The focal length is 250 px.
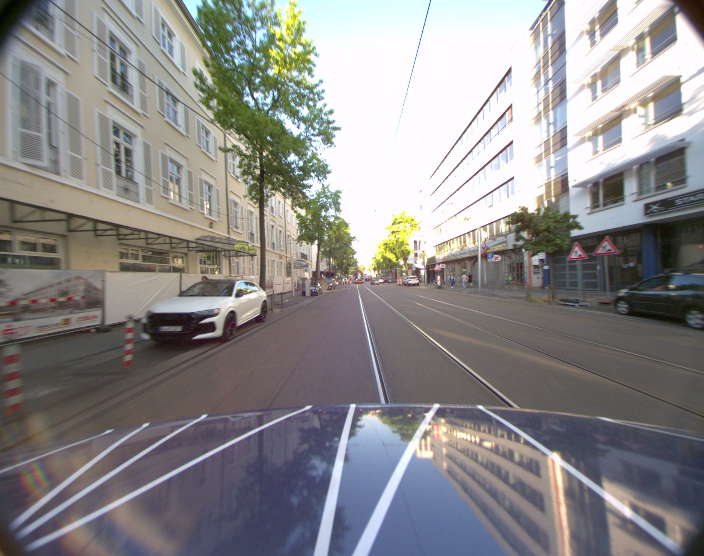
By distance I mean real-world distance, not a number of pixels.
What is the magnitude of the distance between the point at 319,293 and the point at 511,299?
55.6ft

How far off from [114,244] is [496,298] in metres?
20.2

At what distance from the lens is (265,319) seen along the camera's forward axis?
10.0 m

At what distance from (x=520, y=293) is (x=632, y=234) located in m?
7.00

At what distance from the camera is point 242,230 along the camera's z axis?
20105 mm

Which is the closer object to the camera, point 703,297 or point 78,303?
point 703,297

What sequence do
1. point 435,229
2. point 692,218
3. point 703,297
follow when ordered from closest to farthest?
point 703,297 → point 692,218 → point 435,229

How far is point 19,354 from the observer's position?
20.1 ft

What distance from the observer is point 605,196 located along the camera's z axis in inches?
604

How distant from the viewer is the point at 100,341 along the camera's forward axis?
7308mm

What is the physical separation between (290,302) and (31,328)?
13.0 metres

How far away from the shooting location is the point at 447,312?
36.3ft

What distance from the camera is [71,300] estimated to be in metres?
7.24

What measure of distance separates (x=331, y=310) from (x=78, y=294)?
922cm

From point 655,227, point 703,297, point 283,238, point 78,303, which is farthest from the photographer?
point 283,238

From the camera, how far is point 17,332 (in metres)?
6.09

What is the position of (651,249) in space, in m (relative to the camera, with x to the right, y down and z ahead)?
(14.75, -1.56, 12.21)

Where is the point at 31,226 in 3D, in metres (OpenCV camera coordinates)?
(-9.06, -1.54, 6.97)

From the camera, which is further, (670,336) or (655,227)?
(655,227)

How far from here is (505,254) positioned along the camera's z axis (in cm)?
2352

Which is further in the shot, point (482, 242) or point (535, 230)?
point (482, 242)

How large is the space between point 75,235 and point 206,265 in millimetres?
7628

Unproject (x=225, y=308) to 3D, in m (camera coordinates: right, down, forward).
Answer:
(-3.51, 0.77, 6.76)
